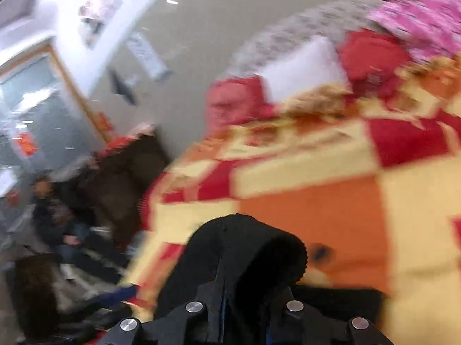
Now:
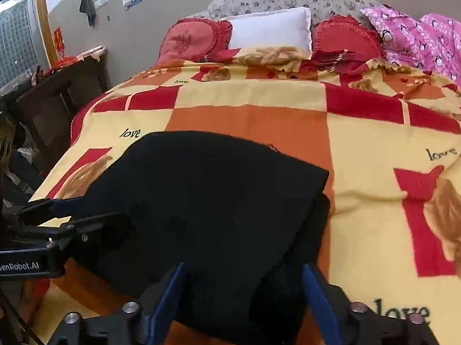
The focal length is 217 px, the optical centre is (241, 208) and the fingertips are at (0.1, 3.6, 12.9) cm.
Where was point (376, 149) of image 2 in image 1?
[432, 199]
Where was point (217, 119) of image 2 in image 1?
[279, 205]
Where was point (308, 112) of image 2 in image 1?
[363, 175]
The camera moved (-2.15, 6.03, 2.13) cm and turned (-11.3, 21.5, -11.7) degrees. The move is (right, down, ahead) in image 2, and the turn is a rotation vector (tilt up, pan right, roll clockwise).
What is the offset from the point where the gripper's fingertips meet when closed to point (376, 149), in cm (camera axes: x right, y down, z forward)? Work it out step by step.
Match in image 1: (432, 199)
Lens distortion: too large to triangulate
Depth by eye ≈ 22.8 cm
Right of the camera ≈ 17.0 cm
Down from the camera ≈ -7.4 cm
Offset = (right, down, depth) - fingertips = (17.0, -7.4, 22.8) - (0.1, 3.6, 12.9) = (16.9, -11.0, 9.9) cm
Between the fingers? no
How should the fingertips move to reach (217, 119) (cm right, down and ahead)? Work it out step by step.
Match in image 1: (279, 205)
Lens distortion: too large to triangulate
Depth by eye ≈ 28.8 cm
Right of the camera ≈ -3.4 cm
Down from the camera ≈ -12.6 cm
Offset = (right, down, depth) - fingertips = (-3.4, -12.6, 28.8) - (0.1, 3.6, 12.9) = (-3.5, -16.2, 15.9) cm
Between the fingers? no
